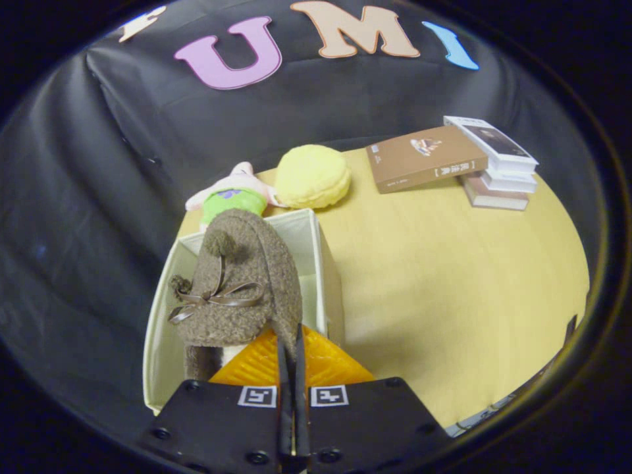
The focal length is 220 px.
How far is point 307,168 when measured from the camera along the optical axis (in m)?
0.40

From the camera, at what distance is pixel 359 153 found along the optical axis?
54.8cm

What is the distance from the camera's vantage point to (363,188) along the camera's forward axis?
468 mm

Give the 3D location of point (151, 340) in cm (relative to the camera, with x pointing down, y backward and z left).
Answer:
(14.0, -17.1, 19.1)

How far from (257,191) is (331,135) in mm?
400

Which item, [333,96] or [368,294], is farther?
[333,96]

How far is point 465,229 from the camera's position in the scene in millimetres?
351

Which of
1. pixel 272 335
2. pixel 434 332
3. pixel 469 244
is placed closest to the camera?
pixel 272 335

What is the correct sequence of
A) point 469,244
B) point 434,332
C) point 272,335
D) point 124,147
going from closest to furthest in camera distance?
point 272,335, point 434,332, point 469,244, point 124,147

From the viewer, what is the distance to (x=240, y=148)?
663 millimetres

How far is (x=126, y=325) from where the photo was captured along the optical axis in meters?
0.48

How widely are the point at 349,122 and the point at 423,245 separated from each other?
1.730 feet

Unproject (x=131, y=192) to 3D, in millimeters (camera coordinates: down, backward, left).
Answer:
(-198, -555, 660)

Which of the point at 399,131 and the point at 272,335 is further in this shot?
the point at 399,131

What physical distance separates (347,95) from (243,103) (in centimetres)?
32.5

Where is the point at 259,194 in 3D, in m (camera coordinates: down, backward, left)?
(-0.107, -0.448, 0.122)

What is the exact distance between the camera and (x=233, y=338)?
10.4cm

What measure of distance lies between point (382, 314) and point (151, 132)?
91.7 cm

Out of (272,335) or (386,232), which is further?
(386,232)

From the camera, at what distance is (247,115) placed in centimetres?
57.0

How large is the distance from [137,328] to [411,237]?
92.9 cm

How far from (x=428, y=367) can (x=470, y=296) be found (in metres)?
0.15

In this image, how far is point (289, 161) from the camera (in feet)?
1.41
